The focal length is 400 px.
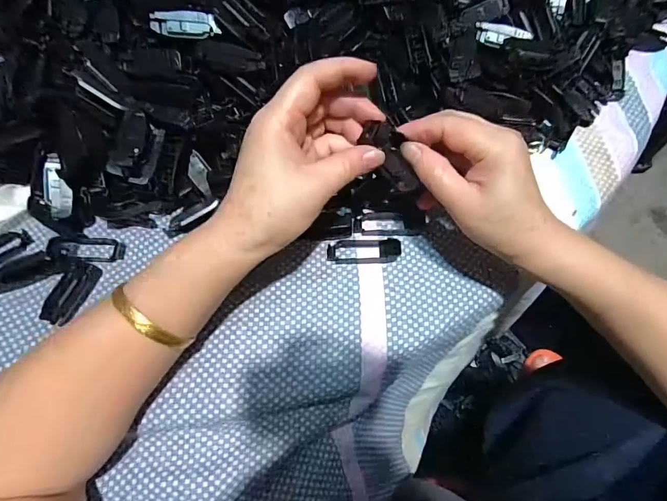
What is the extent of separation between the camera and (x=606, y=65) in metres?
0.348

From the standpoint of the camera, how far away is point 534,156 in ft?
1.138

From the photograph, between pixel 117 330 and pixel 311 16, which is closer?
pixel 117 330

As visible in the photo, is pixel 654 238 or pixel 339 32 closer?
pixel 339 32

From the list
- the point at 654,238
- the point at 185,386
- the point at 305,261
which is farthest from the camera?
the point at 654,238

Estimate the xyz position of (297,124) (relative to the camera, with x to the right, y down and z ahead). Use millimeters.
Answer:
(-20, -71, 228)

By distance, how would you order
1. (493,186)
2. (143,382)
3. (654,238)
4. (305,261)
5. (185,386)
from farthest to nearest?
1. (654,238)
2. (305,261)
3. (185,386)
4. (143,382)
5. (493,186)

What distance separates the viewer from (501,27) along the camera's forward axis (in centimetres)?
32.0

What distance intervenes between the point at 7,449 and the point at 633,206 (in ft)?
4.907

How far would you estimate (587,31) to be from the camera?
33.7 centimetres

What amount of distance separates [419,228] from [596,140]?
18.9cm

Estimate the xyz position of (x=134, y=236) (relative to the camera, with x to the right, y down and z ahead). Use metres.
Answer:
(-0.159, -0.011, 0.338)

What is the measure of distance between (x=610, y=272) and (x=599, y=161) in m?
0.156

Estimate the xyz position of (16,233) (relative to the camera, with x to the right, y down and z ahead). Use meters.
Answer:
(-0.252, -0.013, 0.343)

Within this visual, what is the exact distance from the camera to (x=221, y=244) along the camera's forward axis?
230 millimetres

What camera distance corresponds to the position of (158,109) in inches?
12.32

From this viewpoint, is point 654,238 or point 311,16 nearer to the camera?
point 311,16

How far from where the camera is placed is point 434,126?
24.2 cm

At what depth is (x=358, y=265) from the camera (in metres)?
0.313

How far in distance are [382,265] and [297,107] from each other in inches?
5.48

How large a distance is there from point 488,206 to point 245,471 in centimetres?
24.2

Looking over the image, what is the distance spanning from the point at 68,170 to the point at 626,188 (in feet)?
4.742

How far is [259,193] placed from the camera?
0.220 m
